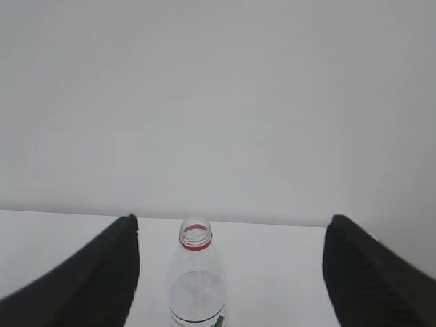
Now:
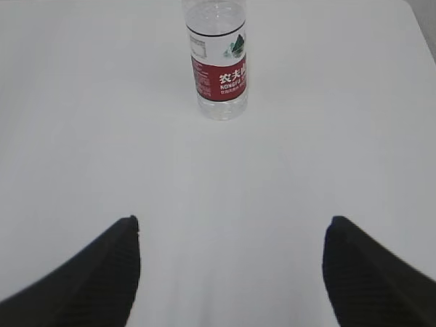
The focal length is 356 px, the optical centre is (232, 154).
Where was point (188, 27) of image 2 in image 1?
[171, 310]
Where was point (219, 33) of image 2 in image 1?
[200, 319]
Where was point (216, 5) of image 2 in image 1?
[199, 296]
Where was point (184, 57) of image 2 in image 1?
[164, 294]
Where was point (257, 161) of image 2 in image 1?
out of view
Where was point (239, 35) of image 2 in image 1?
[219, 316]
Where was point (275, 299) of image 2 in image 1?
out of view
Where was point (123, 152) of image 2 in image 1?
out of view
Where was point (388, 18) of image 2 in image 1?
hidden
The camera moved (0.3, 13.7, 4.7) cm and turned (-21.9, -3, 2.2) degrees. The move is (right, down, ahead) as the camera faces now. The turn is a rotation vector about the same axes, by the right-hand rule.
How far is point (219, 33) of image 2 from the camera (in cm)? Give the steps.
In image 1: (200, 319)
Lens distortion: small
With the camera's turn undone = (200, 319) rotated by (21.9, 3, -2.2) degrees = (224, 173)
Disparity in y = 173 − 33 = 140 px
Pixels from centre = 173 − 154 = 19 px
Depth = (focal length × move down − pixels from centre × move ahead) / disparity = (356 × 13.7 − 19 × 4.7) / 140 = (4877.2 − 89.3) / 140 = 4787.9 / 140 = 34.2 cm
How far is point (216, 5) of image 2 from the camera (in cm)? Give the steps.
In image 1: (199, 296)
Lens distortion: small
With the camera's turn undone = (199, 296) rotated by (21.9, 3, -2.2) degrees = (222, 154)
Disparity in y = 154 − 5 = 149 px
Pixels from centre = 154 − 154 = 0 px
Depth = (focal length × move down − pixels from centre × move ahead) / disparity = (356 × 13.7 − 0 × 4.7) / 149 = (4877.2 − 0) / 149 = 4877.2 / 149 = 32.7 cm
